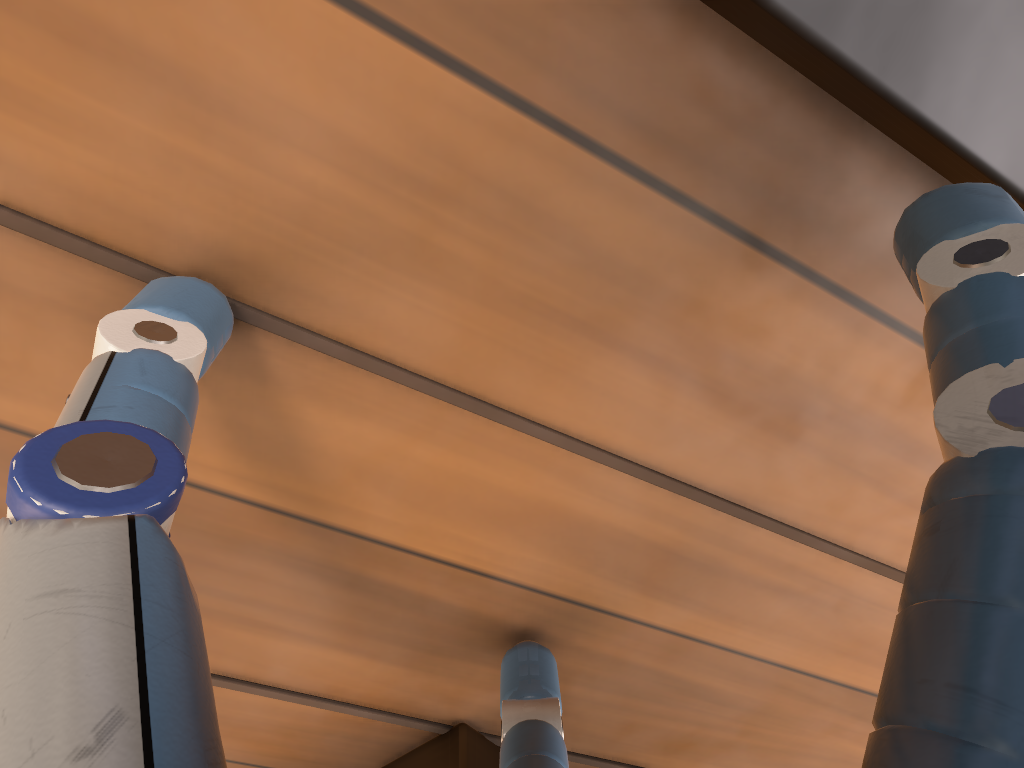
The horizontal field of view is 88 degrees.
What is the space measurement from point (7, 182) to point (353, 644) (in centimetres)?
15.1

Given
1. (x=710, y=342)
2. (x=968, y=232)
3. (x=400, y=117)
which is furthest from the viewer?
(x=710, y=342)

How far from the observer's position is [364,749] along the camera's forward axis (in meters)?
0.201

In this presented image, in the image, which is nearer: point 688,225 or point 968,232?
point 968,232

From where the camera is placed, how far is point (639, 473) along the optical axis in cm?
15.1

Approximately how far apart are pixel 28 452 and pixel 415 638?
139 mm

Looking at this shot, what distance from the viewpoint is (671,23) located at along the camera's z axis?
105 millimetres

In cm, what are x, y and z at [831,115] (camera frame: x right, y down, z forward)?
(6.9, -5.8, 11.5)

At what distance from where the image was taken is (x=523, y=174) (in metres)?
0.115

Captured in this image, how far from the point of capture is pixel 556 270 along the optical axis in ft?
0.410

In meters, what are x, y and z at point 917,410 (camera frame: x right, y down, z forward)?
(0.116, 0.008, 0.152)

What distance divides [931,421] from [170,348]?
0.192 m

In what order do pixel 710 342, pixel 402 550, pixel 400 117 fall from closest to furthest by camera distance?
pixel 400 117 < pixel 710 342 < pixel 402 550

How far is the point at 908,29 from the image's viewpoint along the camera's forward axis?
0.313 feet

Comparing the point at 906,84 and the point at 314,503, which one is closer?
the point at 906,84

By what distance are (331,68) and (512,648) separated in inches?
6.50

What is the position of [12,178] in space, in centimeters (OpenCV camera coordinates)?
(-10.0, -4.1, 10.7)

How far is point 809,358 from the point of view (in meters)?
0.141

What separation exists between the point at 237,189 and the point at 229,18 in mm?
30

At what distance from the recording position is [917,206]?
9.8cm

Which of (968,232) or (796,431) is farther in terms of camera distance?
(796,431)

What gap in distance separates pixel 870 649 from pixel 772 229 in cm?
17.2

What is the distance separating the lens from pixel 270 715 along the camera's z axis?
0.187 metres
